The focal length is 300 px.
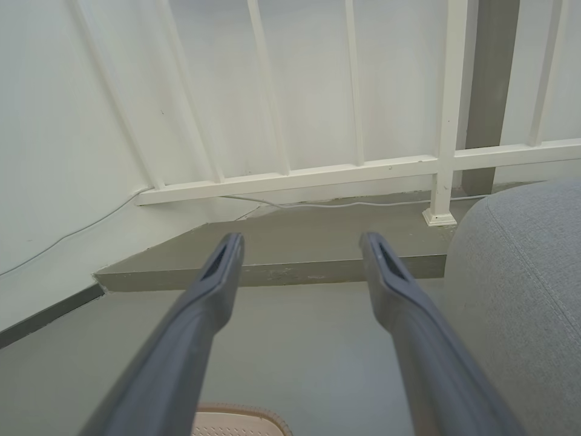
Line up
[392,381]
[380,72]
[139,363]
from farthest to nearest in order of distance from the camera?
[380,72]
[392,381]
[139,363]

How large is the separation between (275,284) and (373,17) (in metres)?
0.760

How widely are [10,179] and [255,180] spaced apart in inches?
23.27

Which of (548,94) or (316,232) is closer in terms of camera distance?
(548,94)

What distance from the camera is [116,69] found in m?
0.739

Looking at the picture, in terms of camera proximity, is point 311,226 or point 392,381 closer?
point 392,381

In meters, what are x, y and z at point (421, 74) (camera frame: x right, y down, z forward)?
(0.372, -0.406, 0.824)

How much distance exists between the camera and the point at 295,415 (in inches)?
19.82

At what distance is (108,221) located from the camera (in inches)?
33.21

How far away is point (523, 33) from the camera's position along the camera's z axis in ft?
2.231

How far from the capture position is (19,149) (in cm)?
67.5

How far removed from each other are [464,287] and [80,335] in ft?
2.964

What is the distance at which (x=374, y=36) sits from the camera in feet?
2.598

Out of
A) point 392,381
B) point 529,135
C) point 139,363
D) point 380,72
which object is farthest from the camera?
point 380,72

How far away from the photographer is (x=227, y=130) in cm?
96.5

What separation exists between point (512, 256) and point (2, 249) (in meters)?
1.048

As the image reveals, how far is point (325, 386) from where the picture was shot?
53.5 cm

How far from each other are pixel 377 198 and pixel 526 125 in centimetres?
44.5

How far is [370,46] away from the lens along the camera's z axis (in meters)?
0.807

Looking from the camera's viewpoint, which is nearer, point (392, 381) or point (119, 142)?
point (392, 381)

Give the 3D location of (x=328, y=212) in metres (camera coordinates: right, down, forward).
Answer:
(0.118, -0.016, 0.926)

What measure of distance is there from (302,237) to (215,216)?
36.1 centimetres

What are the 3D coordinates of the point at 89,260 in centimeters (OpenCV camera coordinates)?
(-58.5, 12.4, 84.7)
